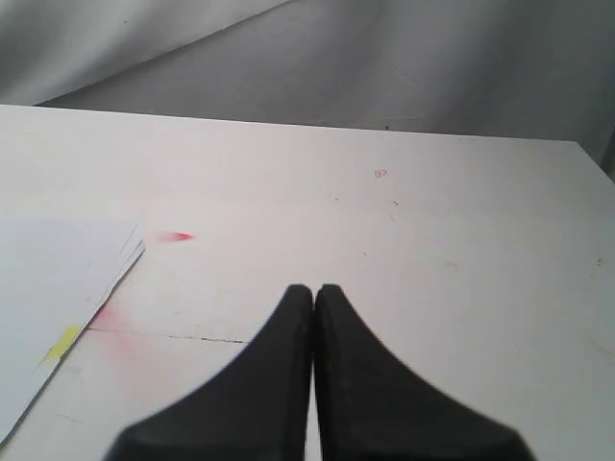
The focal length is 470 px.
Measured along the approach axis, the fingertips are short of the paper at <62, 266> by 26cm.
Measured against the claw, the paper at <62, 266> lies left.
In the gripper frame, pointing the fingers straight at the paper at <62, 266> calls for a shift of 20cm to the left and 11cm down.
